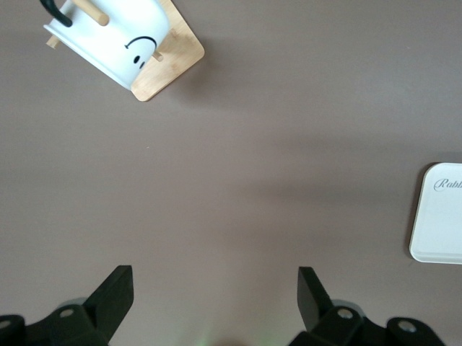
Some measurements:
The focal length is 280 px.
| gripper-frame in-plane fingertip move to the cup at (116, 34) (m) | 0.099 left / 0.186 up |
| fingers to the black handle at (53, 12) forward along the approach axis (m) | 0.088 |
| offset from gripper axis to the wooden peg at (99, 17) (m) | 0.092 left / 0.179 up |
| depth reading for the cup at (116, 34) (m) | 0.259 |
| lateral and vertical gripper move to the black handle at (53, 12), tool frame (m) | 0.142 left / 0.194 up |
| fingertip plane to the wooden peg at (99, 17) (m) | 0.064 |
